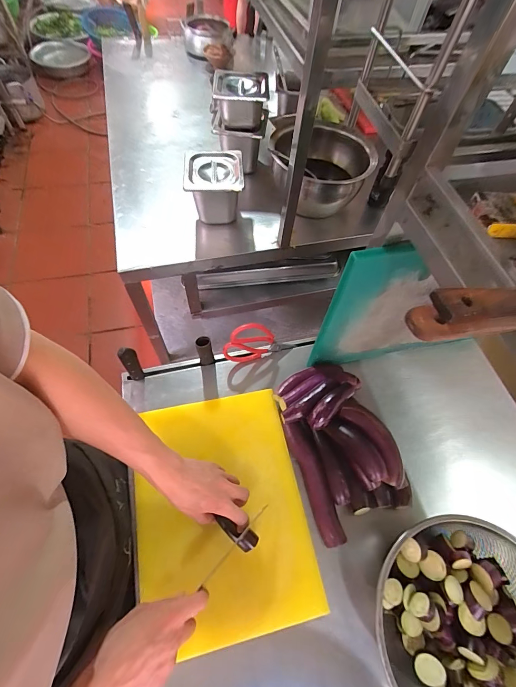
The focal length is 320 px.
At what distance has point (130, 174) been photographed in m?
1.094

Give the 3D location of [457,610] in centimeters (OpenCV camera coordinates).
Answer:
(31.6, 42.4, 51.2)

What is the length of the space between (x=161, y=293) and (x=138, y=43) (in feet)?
3.603

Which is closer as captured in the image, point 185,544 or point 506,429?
point 185,544

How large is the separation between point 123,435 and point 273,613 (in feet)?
1.264

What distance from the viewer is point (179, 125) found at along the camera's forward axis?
1.216 meters

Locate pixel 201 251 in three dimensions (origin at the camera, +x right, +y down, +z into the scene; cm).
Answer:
(-16.5, -26.9, 94.0)

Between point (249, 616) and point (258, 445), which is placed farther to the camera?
point (258, 445)

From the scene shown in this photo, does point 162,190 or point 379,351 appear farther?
point 162,190

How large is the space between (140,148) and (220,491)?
1165mm

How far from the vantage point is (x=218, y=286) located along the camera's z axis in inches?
46.33

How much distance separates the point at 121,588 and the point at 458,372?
2.683 ft

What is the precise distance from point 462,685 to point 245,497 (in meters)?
0.423

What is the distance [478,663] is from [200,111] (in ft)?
5.463

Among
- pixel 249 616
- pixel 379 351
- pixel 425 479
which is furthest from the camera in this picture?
pixel 379 351

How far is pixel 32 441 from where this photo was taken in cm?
33.0

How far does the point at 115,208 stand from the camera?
998mm

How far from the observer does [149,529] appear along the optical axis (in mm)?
575

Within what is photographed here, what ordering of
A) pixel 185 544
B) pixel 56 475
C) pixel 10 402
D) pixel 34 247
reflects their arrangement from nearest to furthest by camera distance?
pixel 10 402 < pixel 56 475 < pixel 185 544 < pixel 34 247

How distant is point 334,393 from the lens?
61.7 centimetres

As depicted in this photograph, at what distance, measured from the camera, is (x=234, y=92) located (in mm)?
919

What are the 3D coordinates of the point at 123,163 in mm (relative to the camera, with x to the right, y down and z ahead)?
(-462, -617, 1109)

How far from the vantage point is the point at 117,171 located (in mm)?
1060
